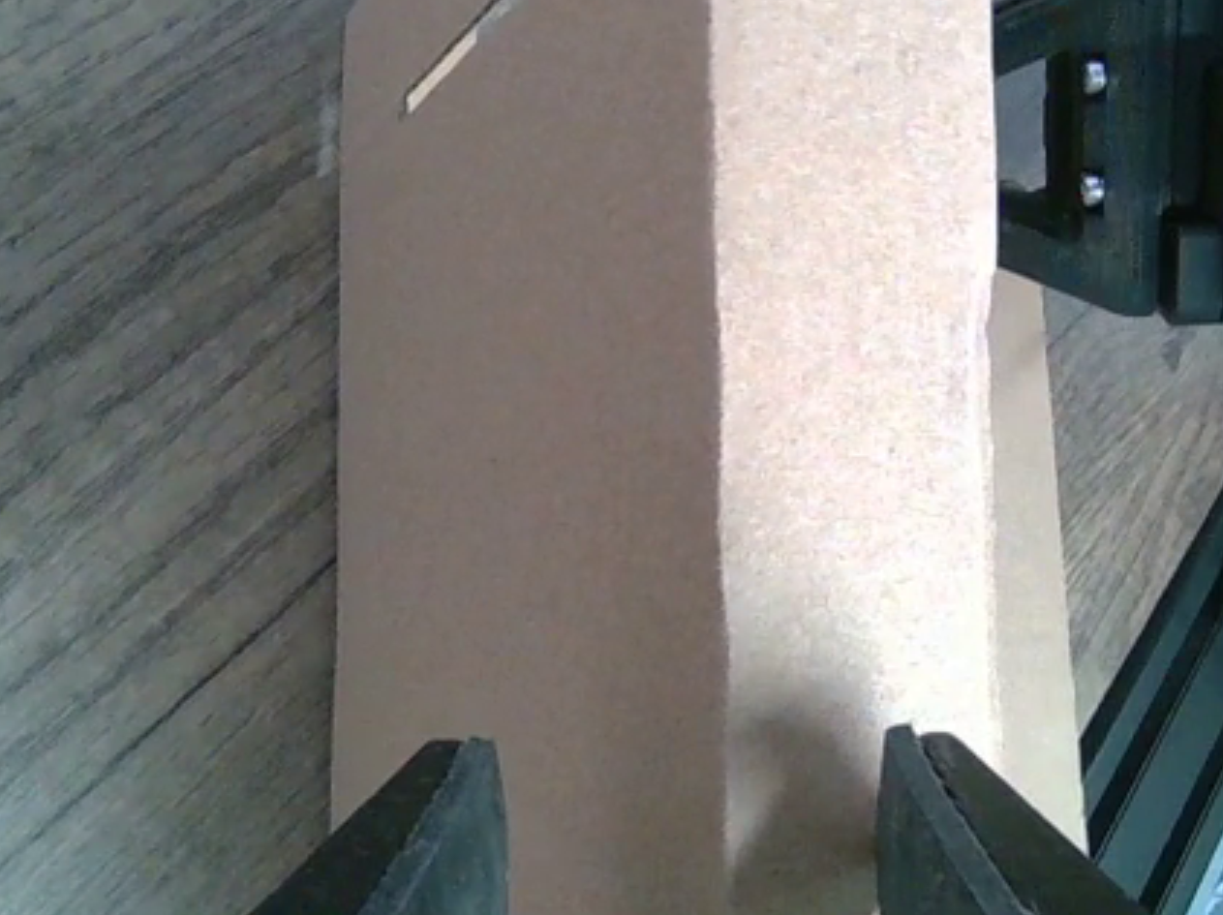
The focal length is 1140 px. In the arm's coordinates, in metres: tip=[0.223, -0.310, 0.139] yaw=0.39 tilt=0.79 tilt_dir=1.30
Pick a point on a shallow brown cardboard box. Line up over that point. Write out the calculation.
Shallow brown cardboard box: at (695, 466)
Spot straight below the gripper: (693, 802)
Gap right in the image ≈ -0.002 m
Gap up in the image ≈ 0.028 m
Image right, in the arm's axes = (cos(yaw), sin(yaw)) = (cos(0.39), sin(0.39)) = (0.925, 0.380)
Image up, in the arm's axes = (-sin(yaw), cos(yaw)) = (-0.380, 0.925)
Move = gap right × image right + gap up × image up = -0.002 × (0.925, 0.380) + 0.028 × (-0.380, 0.925) = (-0.012, 0.025) m
New position = tip + move = (0.223, -0.310) + (-0.012, 0.025) = (0.211, -0.285) m
Length of the move = √((-0.012)² + 0.025²) = 0.028 m
Lined up before moving (within 0.02 m)? 0.028 ≥ 0.02, so no
